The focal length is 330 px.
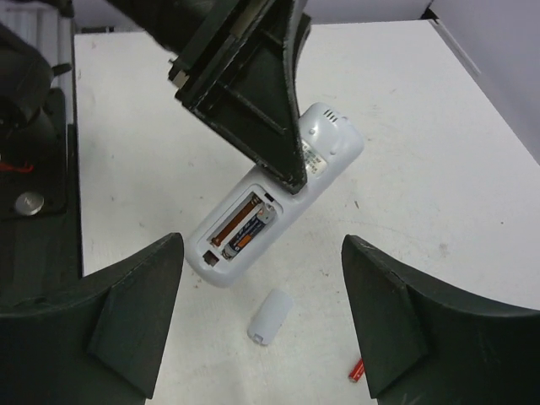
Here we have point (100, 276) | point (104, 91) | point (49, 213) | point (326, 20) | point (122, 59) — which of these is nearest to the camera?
point (100, 276)

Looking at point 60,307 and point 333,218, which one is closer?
point 60,307

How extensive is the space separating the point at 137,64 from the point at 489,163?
1.940ft

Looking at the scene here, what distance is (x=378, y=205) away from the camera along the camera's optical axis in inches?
18.16

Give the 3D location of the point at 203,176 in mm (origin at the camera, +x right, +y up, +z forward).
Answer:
(-85, 32, 440)

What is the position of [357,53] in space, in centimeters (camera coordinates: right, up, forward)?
(17.0, 28.1, 62.8)

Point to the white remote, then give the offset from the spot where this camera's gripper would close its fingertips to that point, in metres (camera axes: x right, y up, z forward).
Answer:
(328, 143), offset (0.041, 0.055, 0.058)

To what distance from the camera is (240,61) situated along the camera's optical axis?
0.637 feet

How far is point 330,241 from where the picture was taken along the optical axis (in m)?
0.422

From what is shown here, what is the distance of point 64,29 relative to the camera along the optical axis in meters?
0.535

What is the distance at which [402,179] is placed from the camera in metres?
0.492

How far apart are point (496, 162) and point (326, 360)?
0.436 meters

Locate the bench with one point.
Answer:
[439, 169]

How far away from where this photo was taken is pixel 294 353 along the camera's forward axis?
13.78 inches

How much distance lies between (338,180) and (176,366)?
1.011 feet

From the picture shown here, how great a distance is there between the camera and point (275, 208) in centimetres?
21.8

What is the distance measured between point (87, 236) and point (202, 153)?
0.579 ft

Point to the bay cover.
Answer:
(270, 316)

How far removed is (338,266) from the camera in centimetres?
40.7

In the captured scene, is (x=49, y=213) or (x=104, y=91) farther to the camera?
(x=104, y=91)
